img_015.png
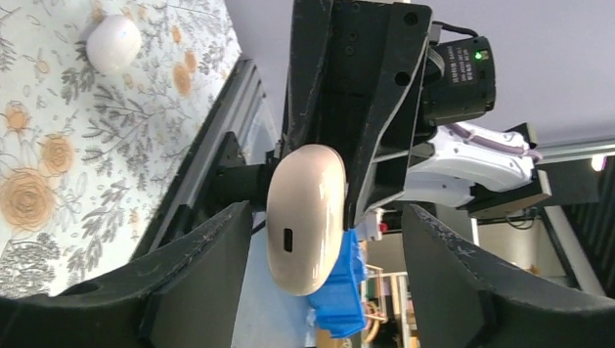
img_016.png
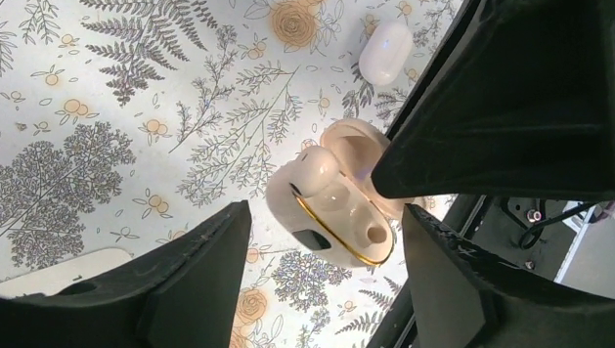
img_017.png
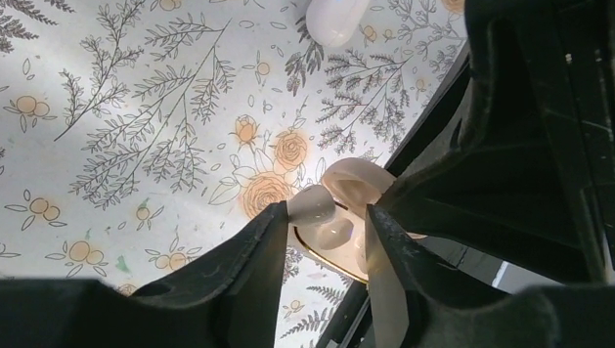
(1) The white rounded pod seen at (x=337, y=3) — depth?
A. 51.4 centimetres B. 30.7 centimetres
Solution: B. 30.7 centimetres
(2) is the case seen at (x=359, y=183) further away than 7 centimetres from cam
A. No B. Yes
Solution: B. Yes
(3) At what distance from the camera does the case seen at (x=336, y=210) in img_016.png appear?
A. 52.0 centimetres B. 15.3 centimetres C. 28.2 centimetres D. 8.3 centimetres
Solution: B. 15.3 centimetres
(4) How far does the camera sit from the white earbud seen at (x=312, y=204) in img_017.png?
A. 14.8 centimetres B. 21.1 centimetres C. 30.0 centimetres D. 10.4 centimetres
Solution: A. 14.8 centimetres
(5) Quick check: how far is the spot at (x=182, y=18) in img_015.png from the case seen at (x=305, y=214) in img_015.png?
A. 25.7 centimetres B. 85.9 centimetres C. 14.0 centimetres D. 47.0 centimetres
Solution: D. 47.0 centimetres
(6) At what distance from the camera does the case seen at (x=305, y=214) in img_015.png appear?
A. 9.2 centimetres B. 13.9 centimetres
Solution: B. 13.9 centimetres
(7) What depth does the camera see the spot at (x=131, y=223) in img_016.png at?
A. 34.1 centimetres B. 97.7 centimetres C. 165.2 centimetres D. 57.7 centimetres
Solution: A. 34.1 centimetres
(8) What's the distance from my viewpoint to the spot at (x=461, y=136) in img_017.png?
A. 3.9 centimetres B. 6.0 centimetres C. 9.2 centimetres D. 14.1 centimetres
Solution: C. 9.2 centimetres
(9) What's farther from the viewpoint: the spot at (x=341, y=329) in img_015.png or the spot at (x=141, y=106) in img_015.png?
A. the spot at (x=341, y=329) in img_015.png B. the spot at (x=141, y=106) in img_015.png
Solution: A. the spot at (x=341, y=329) in img_015.png
